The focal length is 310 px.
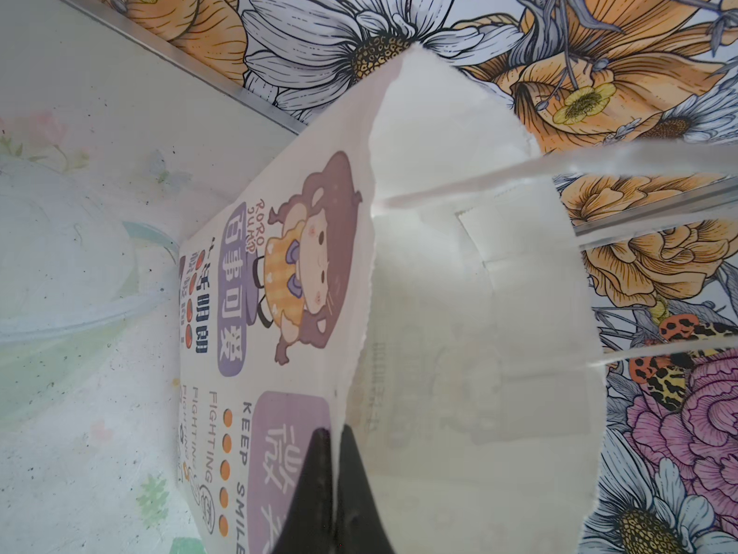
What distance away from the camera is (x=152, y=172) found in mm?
293

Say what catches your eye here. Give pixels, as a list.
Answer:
- string handle (624,166)

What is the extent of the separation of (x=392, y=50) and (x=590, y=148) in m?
0.341

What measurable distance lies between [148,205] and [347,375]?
0.978 ft

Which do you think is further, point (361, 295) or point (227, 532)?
point (227, 532)

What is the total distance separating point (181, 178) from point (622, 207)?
76.8 centimetres

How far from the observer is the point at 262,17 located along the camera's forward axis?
33.3cm

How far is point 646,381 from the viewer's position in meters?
0.670

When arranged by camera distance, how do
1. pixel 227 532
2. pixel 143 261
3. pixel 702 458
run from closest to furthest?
pixel 227 532
pixel 143 261
pixel 702 458

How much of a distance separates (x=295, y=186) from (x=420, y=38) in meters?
0.321

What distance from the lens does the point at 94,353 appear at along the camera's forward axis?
0.769 ft

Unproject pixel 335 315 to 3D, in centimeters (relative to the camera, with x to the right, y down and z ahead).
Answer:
(-1.1, 1.1, 10.2)

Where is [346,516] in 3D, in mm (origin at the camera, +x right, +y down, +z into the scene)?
(-5, 46, 66)

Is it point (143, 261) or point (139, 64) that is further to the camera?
point (139, 64)

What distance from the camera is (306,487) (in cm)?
7.2

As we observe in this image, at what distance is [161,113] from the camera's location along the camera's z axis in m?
0.311

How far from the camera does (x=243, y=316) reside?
0.527ft

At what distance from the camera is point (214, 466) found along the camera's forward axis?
178 millimetres
